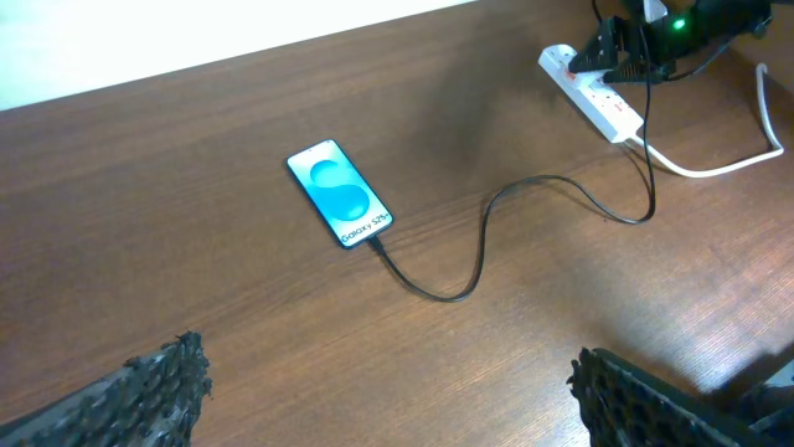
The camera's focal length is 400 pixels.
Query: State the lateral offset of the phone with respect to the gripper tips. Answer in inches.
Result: 2.3 in to the left.
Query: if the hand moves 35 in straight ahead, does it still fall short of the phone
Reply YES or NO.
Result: NO.
